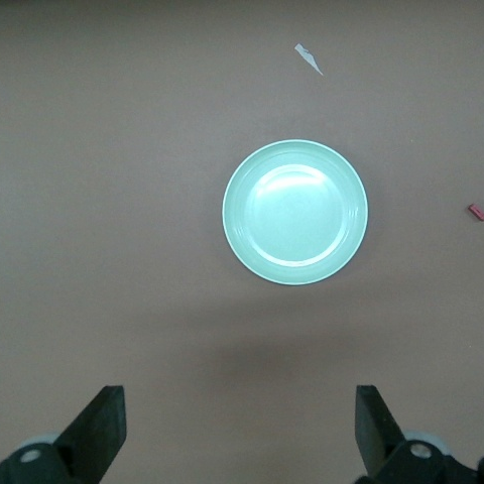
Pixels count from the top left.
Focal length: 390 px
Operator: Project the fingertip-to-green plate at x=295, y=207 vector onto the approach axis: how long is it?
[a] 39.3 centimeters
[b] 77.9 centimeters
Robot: a
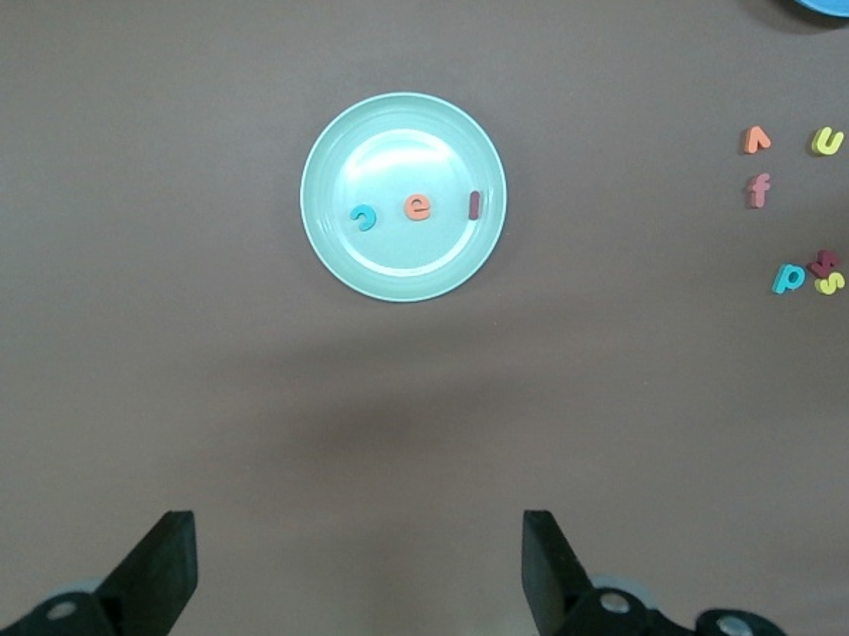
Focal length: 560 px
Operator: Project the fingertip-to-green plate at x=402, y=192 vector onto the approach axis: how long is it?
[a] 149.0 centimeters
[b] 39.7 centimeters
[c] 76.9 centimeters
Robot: b
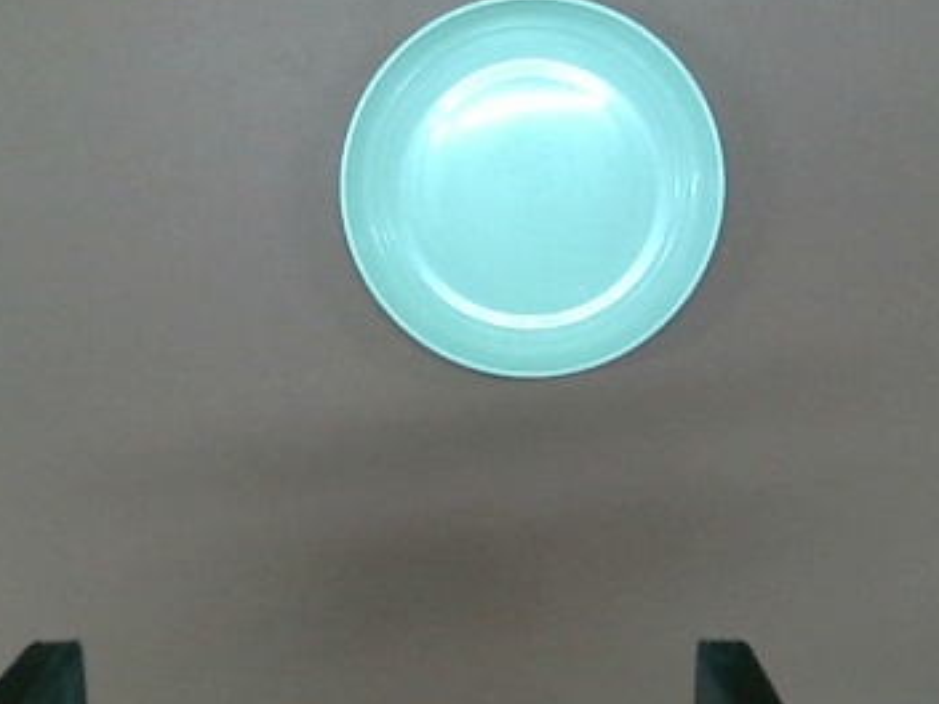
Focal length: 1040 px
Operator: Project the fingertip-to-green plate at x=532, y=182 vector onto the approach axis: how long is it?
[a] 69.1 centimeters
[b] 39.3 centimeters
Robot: b
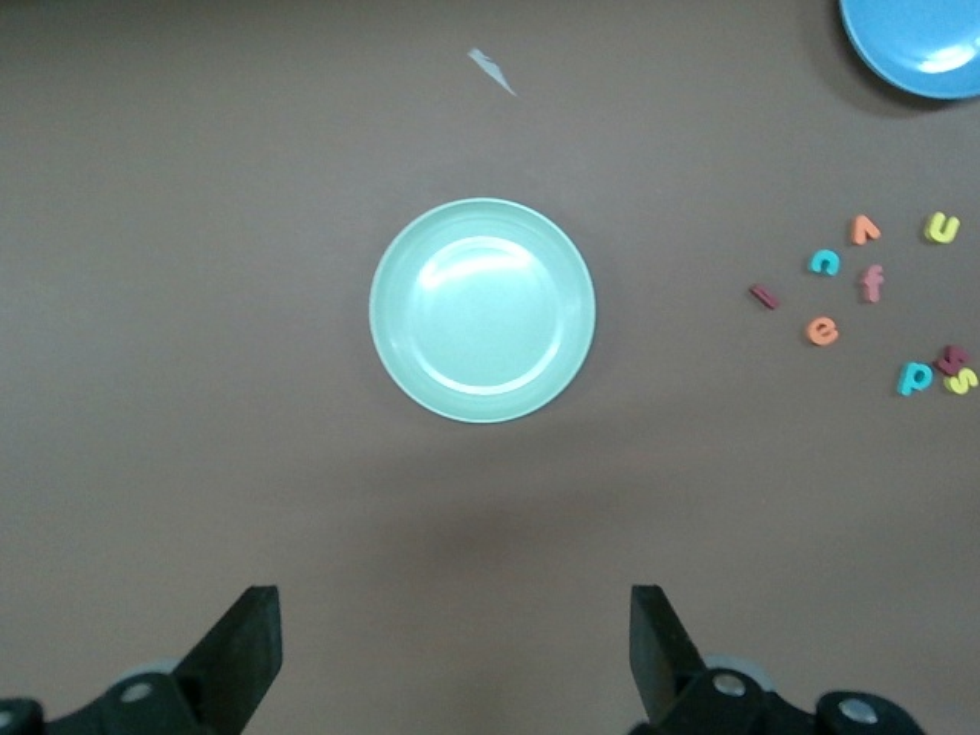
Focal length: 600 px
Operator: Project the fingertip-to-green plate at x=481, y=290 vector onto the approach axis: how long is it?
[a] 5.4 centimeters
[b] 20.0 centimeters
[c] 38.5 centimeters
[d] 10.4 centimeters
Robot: c
